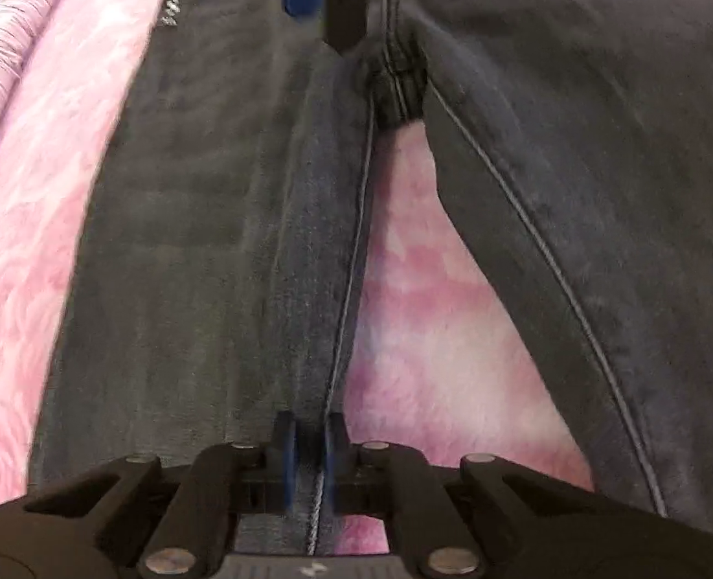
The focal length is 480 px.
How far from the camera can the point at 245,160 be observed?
23.1 centimetres

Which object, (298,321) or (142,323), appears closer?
(298,321)

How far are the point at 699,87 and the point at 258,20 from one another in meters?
0.248

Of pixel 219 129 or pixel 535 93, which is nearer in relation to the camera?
pixel 535 93

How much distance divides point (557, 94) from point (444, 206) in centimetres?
6.5

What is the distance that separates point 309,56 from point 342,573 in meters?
0.228

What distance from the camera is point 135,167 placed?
28.8 cm

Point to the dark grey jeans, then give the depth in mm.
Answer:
(219, 254), 220 mm

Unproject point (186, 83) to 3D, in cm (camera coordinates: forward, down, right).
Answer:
(28.9, -13.9, -11.0)

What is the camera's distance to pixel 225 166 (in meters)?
0.238

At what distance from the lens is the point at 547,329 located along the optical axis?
0.464 ft

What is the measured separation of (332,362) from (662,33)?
0.180 metres

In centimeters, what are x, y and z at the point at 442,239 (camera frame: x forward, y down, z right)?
(16.7, -1.8, 3.0)

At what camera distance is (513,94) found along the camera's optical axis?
0.557 feet

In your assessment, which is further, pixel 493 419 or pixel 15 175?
pixel 15 175

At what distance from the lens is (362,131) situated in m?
0.195

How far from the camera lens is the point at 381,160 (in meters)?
0.192

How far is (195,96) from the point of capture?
27.8 centimetres
